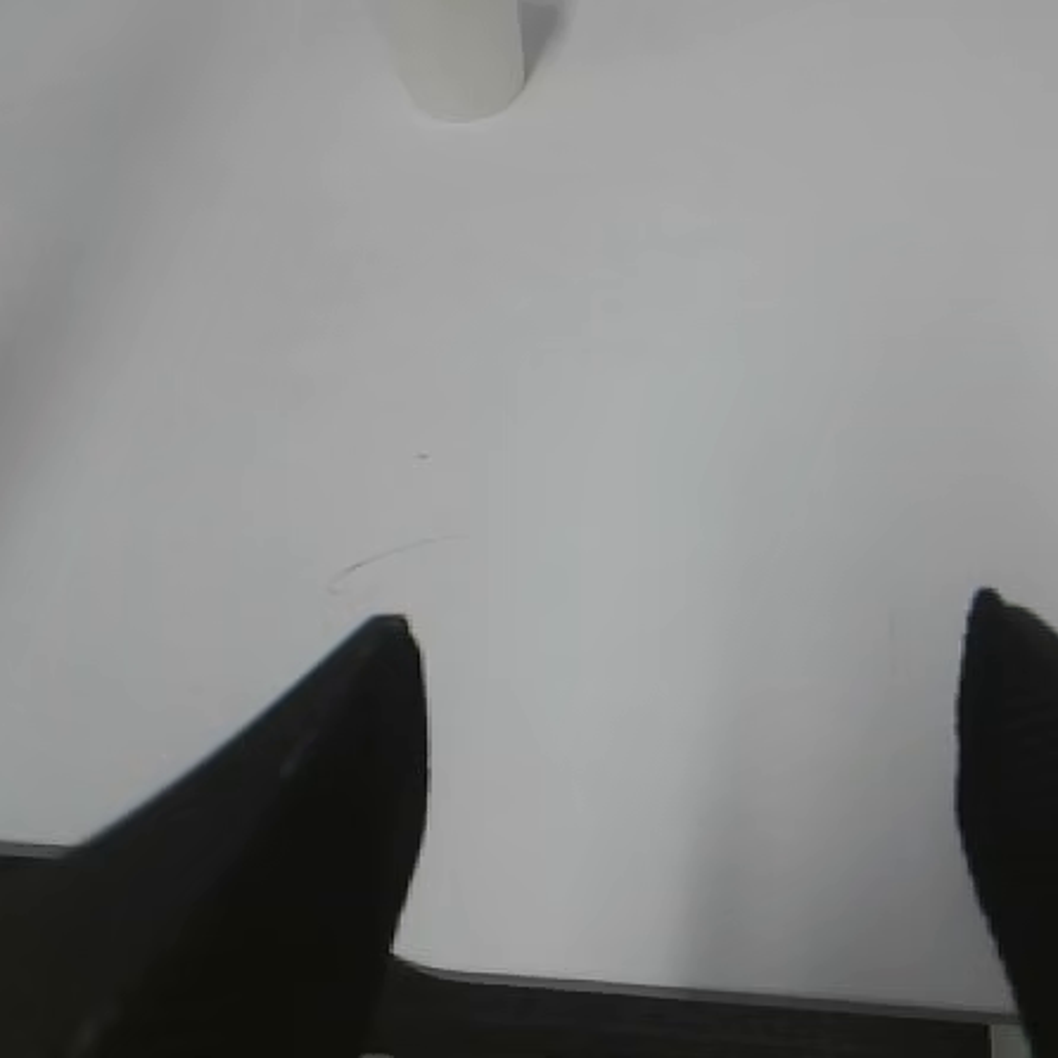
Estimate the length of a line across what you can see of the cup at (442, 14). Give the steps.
Physical size ≈ 5.8 cm
Opposite edges: (376, 23), (517, 5)
Size in the image = √((517 − 376)² + (23 − 5)²) = 142 px
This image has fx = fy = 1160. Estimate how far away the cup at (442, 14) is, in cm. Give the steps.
Distance from the camera = focal length × physical size ÷ size in the image = 1160 × 5.8 ÷ 142 = 47.4 cm
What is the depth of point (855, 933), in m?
0.33
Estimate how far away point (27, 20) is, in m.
0.58
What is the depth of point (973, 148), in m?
0.49
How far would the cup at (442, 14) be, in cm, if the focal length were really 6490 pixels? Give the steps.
Distance from the camera = focal length × physical size ÷ size in the image = 6490 × 5.8 ÷ 142 = 265.1 cm
